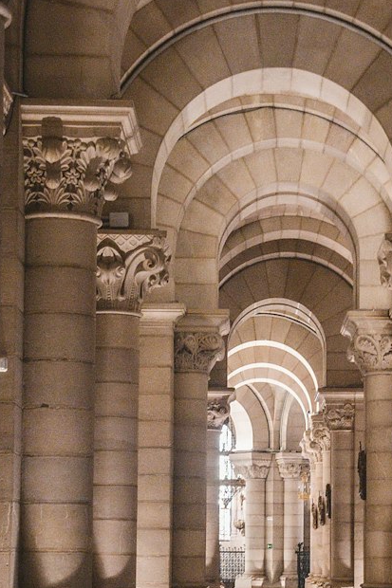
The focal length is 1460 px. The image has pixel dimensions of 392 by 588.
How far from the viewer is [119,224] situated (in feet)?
75.7

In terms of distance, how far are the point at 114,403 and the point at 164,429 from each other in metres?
5.38

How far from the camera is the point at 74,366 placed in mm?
17293

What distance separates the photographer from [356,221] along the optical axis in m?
30.7

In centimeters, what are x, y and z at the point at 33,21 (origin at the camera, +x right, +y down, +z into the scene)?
(-188, -317, 1755)

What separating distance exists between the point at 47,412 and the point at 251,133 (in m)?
13.3

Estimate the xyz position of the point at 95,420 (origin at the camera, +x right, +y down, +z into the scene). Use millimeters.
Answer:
(-1463, 1847, 21316)

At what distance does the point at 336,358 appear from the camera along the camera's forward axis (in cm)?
4094

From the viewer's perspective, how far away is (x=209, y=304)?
30.0m

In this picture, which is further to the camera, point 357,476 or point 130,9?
point 357,476

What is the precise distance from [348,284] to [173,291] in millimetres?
13961

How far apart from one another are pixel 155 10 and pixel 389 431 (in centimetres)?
1011

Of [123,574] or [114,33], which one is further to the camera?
[123,574]

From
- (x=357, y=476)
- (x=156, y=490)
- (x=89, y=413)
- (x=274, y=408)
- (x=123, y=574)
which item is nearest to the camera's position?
(x=89, y=413)

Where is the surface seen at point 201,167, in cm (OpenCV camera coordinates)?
(12, -244, 2866)

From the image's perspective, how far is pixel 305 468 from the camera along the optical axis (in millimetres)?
60682

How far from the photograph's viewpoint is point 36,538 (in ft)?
55.6

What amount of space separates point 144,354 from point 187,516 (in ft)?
11.7

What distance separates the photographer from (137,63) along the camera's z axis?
23300mm

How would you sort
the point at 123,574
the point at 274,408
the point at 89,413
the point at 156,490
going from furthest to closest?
1. the point at 274,408
2. the point at 156,490
3. the point at 123,574
4. the point at 89,413

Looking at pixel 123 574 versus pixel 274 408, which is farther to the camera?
pixel 274 408

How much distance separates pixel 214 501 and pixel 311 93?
1581cm

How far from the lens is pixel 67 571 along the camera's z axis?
17.0 meters
